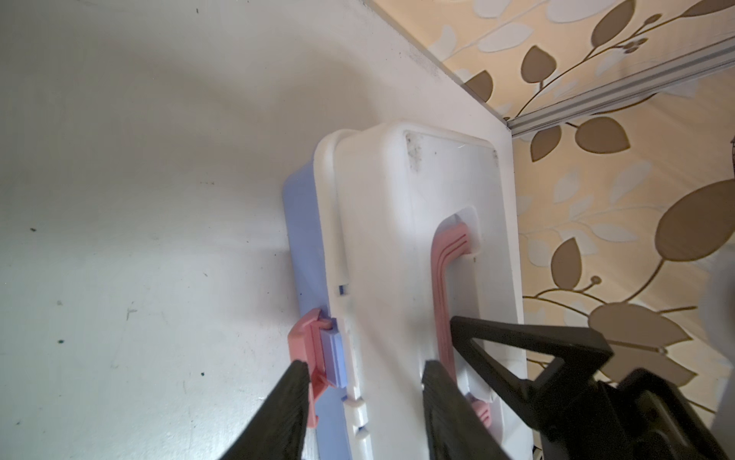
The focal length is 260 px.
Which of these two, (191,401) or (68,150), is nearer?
(68,150)

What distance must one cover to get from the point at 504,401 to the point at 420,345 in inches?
3.38

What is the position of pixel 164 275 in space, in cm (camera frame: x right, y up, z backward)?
(-12.7, -2.7, -16.0)

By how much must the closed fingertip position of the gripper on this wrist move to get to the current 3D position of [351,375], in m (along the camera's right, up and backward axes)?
(-0.009, -0.035, -0.068)

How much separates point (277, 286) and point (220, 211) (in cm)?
6.8

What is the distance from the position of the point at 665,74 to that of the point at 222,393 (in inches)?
31.41

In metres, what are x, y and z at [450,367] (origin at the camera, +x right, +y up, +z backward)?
(0.056, -0.086, -0.172)

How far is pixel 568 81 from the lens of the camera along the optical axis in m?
0.506

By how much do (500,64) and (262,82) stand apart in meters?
0.438

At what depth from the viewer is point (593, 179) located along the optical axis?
1.829 ft

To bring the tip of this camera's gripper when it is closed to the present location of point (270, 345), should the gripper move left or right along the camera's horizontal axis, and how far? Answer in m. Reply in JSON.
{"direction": "left", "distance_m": 0.074}

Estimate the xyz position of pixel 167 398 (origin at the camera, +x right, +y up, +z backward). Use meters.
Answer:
(-0.123, -0.097, -0.157)

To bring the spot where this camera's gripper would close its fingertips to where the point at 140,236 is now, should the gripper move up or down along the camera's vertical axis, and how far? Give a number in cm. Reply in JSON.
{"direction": "up", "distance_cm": 4.7}

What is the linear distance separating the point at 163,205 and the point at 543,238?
0.721 meters

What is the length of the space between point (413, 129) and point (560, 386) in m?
0.176

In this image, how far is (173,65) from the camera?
17.3cm

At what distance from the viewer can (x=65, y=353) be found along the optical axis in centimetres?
13.1

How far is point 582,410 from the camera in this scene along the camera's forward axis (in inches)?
6.20

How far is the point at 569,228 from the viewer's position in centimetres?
58.4

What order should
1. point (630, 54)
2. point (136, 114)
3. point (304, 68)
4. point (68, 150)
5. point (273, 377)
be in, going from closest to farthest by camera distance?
point (68, 150), point (136, 114), point (273, 377), point (304, 68), point (630, 54)

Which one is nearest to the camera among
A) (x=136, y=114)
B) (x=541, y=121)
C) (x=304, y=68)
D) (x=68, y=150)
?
(x=68, y=150)

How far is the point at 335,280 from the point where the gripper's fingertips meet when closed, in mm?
72

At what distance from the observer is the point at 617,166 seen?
0.530 metres

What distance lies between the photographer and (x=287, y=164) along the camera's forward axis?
0.222 m

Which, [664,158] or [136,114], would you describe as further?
[664,158]

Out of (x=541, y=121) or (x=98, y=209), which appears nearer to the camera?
(x=98, y=209)

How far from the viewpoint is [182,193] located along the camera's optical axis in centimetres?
17.0
